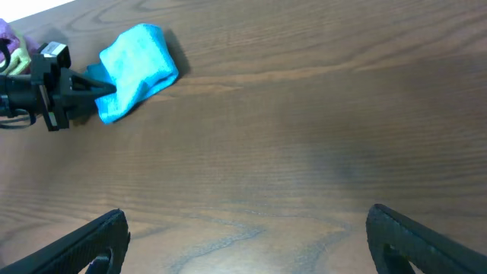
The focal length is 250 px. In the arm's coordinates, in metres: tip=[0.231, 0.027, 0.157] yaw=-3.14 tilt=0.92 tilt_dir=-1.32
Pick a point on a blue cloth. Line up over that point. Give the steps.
Blue cloth: pixel (135, 67)
Where the gripper would land: (295, 245)
Error right in the picture ≈ -0.208 m
Error up in the picture ≈ 0.241 m
Picture right, in the arm's axes = (cos(yaw), sin(yaw)) = (cos(-3.14), sin(-3.14)) = (-1.000, -0.002)
Picture up, in the arm's axes = (-sin(yaw), cos(yaw)) = (0.002, -1.000)
Move = error right * picture right + error up * picture up = -0.208 * (-1.000, -0.002) + 0.241 * (0.002, -1.000) = (0.208, -0.241) m
Target = tip + move = (0.231, 0.027) + (0.208, -0.241) = (0.439, -0.214) m
Length of the move = sqrt(0.208^2 + (-0.241)^2) = 0.318 m
Lined up already (within 0.02 m)? 0.318 >= 0.02, so no
